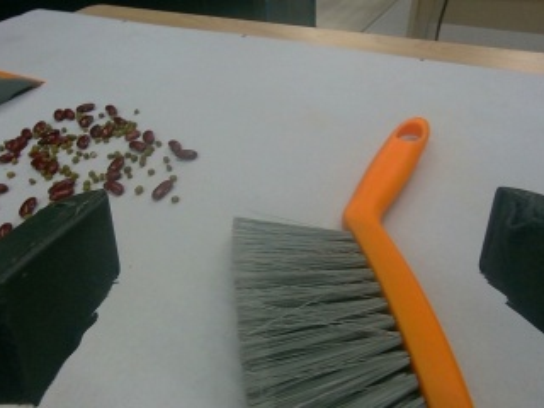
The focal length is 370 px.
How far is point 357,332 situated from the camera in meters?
0.14

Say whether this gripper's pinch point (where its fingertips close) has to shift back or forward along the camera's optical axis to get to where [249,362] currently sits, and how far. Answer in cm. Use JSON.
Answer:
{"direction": "forward", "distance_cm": 3.4}

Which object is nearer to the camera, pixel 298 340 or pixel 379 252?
pixel 298 340

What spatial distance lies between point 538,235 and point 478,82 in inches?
11.69

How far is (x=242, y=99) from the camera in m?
0.32

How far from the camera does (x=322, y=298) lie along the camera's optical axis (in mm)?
156

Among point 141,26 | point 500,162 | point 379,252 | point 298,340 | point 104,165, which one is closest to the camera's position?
point 298,340

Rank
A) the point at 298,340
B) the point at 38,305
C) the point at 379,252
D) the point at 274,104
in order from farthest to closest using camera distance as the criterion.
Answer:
the point at 274,104
the point at 379,252
the point at 298,340
the point at 38,305

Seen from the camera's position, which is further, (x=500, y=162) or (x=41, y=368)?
(x=500, y=162)

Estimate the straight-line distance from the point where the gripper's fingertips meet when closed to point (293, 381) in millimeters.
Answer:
53

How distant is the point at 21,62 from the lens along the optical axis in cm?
42.9

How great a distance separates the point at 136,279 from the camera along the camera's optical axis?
190 mm

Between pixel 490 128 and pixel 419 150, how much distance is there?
74 mm

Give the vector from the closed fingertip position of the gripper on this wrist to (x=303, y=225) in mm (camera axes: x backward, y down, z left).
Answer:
(-96, 5, -9)

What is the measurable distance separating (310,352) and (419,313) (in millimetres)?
50

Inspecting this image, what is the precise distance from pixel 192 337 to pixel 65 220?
0.359 ft

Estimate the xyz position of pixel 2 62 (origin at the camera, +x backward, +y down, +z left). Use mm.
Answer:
(-433, -168, 318)

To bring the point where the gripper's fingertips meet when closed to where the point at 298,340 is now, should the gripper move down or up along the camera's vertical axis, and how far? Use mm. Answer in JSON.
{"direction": "down", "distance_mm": 44}

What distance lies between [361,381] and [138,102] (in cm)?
30.0

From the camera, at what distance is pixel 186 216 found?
0.22 m

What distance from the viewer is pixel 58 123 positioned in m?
0.32

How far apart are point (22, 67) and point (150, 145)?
261mm

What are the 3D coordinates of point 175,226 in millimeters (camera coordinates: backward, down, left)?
(-216, 13, 56)

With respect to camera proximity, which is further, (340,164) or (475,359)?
(340,164)

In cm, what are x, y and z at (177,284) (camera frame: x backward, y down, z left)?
(-18.6, 4.1, 4.7)

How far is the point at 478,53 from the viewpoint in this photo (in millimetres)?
384

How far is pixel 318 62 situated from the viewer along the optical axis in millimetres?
366
